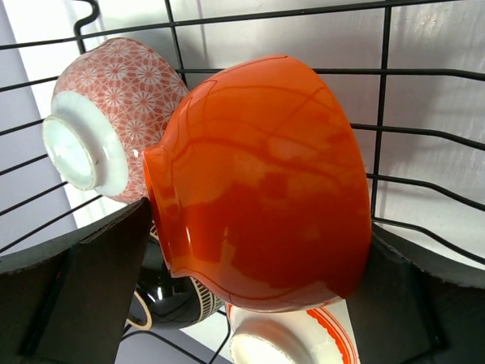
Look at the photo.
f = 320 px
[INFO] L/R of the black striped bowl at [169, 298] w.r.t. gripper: left
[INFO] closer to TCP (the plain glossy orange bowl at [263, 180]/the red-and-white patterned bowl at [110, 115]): the plain glossy orange bowl
